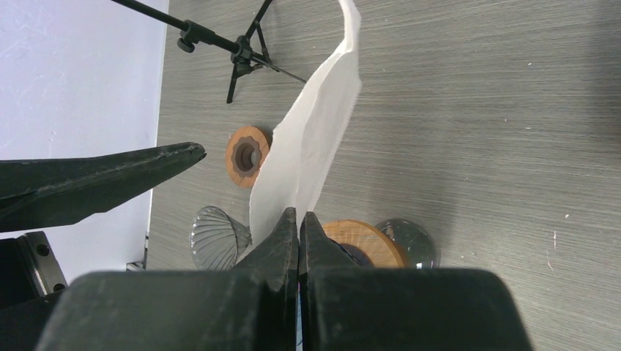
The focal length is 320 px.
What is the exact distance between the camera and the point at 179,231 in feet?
2.162

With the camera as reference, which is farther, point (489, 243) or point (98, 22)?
point (98, 22)

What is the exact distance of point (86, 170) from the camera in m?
0.113

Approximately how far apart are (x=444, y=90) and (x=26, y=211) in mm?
376

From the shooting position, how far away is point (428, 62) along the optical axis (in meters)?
0.372

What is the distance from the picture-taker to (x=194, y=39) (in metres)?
0.398

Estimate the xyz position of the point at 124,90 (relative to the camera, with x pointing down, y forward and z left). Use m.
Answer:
(-0.198, 0.698, 0.405)

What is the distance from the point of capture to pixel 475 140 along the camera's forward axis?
342 mm

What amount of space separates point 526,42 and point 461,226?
20.0 centimetres

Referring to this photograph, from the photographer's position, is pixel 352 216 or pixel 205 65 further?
pixel 205 65

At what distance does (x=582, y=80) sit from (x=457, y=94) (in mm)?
107

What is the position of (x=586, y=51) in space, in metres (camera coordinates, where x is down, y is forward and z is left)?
(-0.118, 0.290, -0.259)

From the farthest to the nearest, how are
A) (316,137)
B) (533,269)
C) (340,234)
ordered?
(533,269)
(340,234)
(316,137)

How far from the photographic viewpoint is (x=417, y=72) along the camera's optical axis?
379mm

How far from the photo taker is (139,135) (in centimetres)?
74.2

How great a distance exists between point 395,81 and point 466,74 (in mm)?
80

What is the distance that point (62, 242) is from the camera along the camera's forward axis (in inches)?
25.94

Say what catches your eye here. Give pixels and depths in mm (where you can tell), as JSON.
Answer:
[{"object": "glass carafe", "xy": [411, 241]}, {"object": "wooden collar", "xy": [366, 241], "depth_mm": 261}, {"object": "white paper coffee filter", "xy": [307, 146], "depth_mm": 136}]
